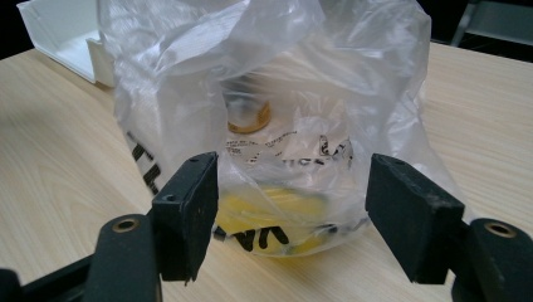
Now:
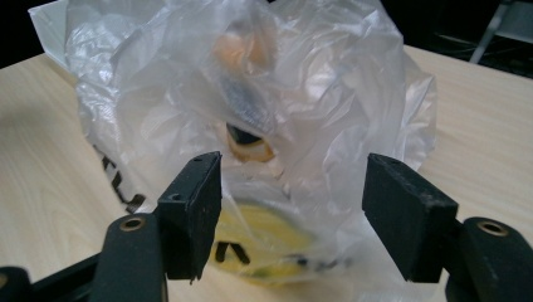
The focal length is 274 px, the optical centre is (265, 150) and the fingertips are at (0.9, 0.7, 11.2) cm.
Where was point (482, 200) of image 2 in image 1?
[470, 157]
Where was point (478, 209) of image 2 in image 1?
[467, 164]
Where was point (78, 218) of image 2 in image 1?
[79, 189]
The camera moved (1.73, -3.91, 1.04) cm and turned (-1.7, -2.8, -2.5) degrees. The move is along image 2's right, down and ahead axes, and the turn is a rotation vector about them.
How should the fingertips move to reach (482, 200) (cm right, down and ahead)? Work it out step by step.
Same point in image 1: (470, 157)
Lens distortion: small
Without the rotation = (470, 157) rotated by (1.7, 2.8, 2.5) degrees = (491, 159)
Shift in y = 159 − 200 = -41 px
Pixels from centre = 159 − 150 = 9 px
Depth = (focal length × move down − pixels from centre × move ahead) ÷ shift = (274 × (-3.91) − 9 × 1.04) ÷ (-41) = (-1071.34 − 9.36) ÷ (-41) = -1080.7 ÷ (-41) = 26.4 cm
Right of the camera ≈ 21.1 cm
Down from the camera ≈ 4.8 cm
Offset = (right, down, depth) − fingertips = (21.1, 4.8, 26.4) − (0.9, 0.7, 11.2) = (20.2, 4.1, 15.2) cm
If I closed now, would that point be between the fingertips? no
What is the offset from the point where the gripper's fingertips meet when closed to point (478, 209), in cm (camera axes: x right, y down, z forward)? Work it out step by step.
Same point in image 1: (467, 164)
Lens distortion: small
Without the rotation = (467, 164) rotated by (1.7, 2.8, 2.5) degrees = (487, 166)
Shift in y = 166 − 209 = -43 px
Pixels from centre = 166 − 150 = 16 px
Depth = (focal length × move down − pixels from centre × move ahead) ÷ shift = (274 × (-3.91) − 16 × 1.04) ÷ (-43) = (-1071.34 − 16.64) ÷ (-43) = -1087.98 ÷ (-43) = 25.3 cm
Right of the camera = (x − centre x) × depth ÷ focal length = (478 − 265) × 25.3 ÷ 274 = 19.7 cm
Down from the camera = (y − centre y) × depth ÷ focal length = (209 − 150) × 25.3 ÷ 274 = 5.4 cm
Offset = (right, down, depth) − fingertips = (19.7, 5.4, 25.3) − (0.9, 0.7, 11.2) = (18.8, 4.7, 14.1) cm
If I closed now, would that point be between the fingertips? no
